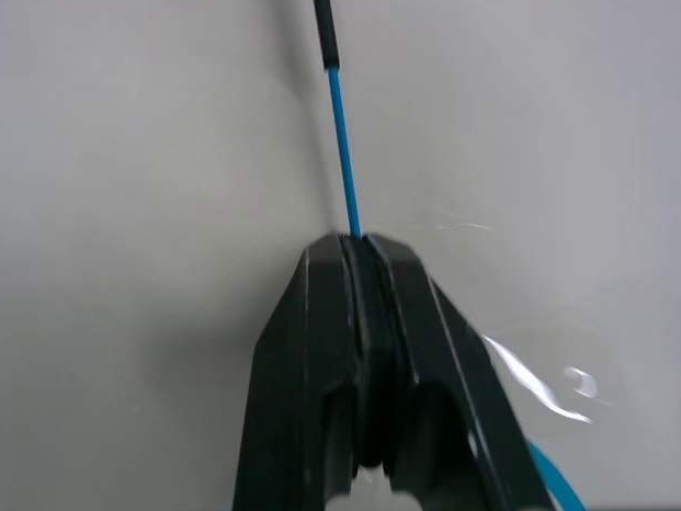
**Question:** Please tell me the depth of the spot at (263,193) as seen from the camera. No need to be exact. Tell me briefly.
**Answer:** Depth: 103 mm.

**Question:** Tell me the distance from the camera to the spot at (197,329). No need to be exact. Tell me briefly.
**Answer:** Approximately 95 mm.

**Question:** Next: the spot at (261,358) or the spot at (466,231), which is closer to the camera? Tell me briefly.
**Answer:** Should be the spot at (261,358).

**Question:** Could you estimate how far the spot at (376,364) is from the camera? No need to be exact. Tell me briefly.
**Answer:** Looks like 61 mm.

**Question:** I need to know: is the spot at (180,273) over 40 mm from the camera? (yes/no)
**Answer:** Yes.

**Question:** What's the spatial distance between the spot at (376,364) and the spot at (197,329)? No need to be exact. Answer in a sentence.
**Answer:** My estimate is 50 mm.

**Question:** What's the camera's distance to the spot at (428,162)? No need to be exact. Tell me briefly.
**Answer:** About 113 mm.

